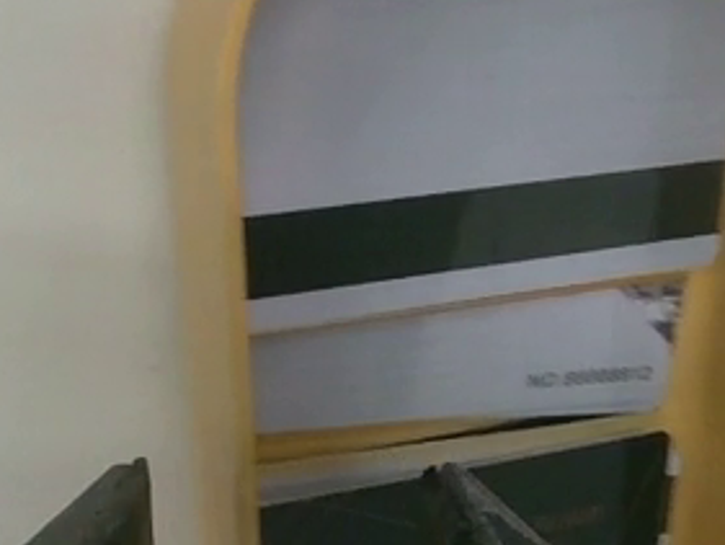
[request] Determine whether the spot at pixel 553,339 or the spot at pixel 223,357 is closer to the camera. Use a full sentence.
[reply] Checking the spot at pixel 553,339 against the spot at pixel 223,357, the one with less depth is the spot at pixel 223,357.
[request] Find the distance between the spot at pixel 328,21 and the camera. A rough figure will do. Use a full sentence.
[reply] From the lens, the spot at pixel 328,21 is about 16cm away.
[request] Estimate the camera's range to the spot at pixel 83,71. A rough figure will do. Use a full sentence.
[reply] Looking through the camera, the spot at pixel 83,71 is about 16cm away.
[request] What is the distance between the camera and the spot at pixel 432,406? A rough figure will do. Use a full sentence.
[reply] Along the camera's viewing axis, the spot at pixel 432,406 is 19cm out.
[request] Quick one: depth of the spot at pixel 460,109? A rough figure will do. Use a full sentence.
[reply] Along the camera's viewing axis, the spot at pixel 460,109 is 17cm out.
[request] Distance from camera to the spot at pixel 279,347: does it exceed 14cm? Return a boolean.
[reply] true
